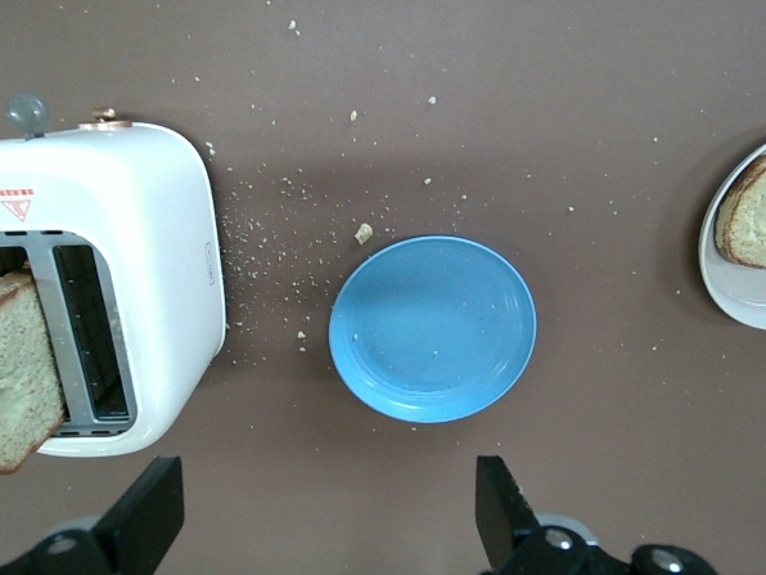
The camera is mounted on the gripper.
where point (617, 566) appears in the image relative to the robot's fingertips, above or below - below
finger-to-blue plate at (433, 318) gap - 13.1 inches
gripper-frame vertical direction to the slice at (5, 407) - down
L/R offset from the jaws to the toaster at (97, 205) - 5.8 inches to the left
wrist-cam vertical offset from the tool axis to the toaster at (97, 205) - 3.7 inches up
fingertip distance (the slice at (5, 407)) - 9.5 inches
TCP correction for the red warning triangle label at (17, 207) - 7.6 inches to the left; 3.6 inches up
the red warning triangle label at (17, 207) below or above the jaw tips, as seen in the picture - above
